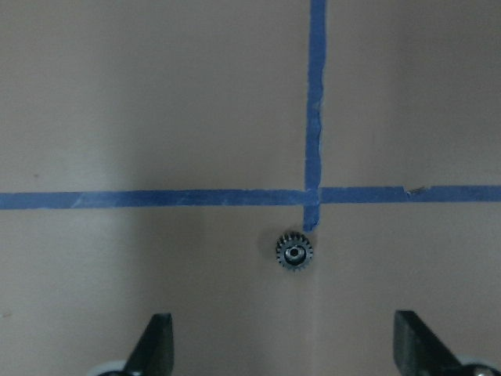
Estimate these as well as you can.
Would you say the gear is wider than 0.99 cm?
(A) No
(B) Yes
B
